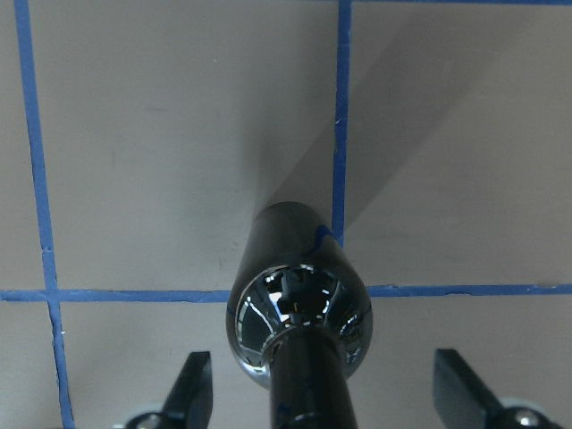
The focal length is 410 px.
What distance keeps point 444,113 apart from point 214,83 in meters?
0.18

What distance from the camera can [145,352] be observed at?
36.4cm

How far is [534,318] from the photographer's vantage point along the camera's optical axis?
375 mm

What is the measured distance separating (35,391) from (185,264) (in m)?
0.18

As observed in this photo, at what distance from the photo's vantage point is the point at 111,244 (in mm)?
343

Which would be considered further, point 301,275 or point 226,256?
point 226,256

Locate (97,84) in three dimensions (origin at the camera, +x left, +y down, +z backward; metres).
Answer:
(0.147, -0.099, -0.316)

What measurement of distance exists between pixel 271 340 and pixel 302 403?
51mm

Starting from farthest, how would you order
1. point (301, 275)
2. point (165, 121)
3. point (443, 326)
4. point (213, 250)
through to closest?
point (443, 326), point (213, 250), point (165, 121), point (301, 275)

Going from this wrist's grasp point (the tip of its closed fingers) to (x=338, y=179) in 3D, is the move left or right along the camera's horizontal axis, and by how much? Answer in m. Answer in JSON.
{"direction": "right", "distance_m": 0.028}

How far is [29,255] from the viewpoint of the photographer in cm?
34.2

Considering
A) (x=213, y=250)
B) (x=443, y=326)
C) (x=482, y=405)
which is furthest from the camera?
(x=443, y=326)

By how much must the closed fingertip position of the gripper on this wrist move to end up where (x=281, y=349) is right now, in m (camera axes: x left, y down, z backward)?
(0.015, -0.003, -0.009)

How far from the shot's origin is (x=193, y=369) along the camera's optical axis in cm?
13.4

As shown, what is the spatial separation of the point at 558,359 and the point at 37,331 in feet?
1.55

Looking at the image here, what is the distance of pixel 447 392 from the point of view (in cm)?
13.7

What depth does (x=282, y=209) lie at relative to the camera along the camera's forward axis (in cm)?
32.2

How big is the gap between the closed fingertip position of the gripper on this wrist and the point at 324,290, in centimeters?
3.7

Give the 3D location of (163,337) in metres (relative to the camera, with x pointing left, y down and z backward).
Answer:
(0.111, 0.108, -0.362)

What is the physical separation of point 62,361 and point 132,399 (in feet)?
0.23

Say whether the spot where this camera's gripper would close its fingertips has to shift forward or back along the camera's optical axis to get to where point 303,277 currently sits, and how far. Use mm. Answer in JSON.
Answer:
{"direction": "forward", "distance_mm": 28}

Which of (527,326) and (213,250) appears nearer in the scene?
(213,250)

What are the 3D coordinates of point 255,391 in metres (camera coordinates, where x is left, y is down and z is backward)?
(0.032, 0.163, -0.377)

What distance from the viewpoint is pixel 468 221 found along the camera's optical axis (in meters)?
0.35

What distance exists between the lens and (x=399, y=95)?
0.33 meters

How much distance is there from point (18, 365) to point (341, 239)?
0.30m

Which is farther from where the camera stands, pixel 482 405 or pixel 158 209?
pixel 158 209
